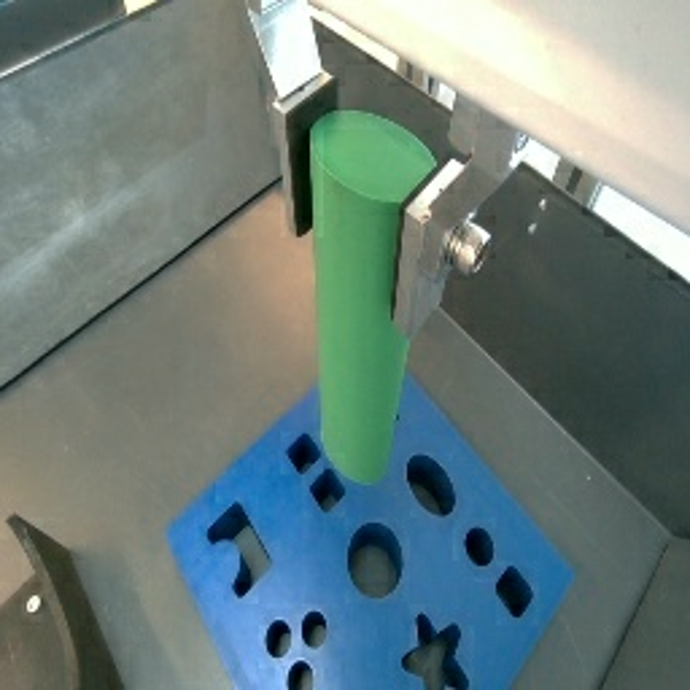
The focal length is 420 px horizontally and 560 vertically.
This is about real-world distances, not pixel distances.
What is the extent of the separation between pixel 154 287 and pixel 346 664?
0.38m

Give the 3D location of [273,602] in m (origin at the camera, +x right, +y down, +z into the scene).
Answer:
(-0.047, 0.143, 0.310)

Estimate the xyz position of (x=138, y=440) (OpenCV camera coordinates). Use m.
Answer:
(-0.199, 0.072, 0.420)

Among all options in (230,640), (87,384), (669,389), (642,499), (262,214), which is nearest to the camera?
(230,640)

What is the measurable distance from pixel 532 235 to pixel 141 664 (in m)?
0.43

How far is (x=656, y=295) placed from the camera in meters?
0.31

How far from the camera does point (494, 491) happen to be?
1.124 ft

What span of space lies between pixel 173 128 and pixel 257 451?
440 mm

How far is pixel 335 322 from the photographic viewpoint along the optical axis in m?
0.15

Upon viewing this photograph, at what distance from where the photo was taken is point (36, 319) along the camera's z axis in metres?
0.49

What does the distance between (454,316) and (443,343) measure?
0.03 meters

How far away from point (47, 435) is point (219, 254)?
238 mm

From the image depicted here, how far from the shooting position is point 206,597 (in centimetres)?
31.1

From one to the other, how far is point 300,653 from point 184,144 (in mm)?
532

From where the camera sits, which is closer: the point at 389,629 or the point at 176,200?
the point at 389,629

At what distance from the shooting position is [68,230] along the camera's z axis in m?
0.55

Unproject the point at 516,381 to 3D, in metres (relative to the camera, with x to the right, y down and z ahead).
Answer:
(0.190, 0.029, 0.445)

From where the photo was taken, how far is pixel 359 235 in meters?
0.12

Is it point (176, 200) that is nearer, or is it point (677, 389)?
point (677, 389)

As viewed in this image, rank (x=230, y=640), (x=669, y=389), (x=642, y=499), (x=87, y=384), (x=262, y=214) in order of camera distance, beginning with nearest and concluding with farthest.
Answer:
(x=230, y=640) < (x=669, y=389) < (x=642, y=499) < (x=87, y=384) < (x=262, y=214)

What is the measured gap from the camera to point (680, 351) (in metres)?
0.31

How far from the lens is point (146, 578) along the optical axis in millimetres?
364
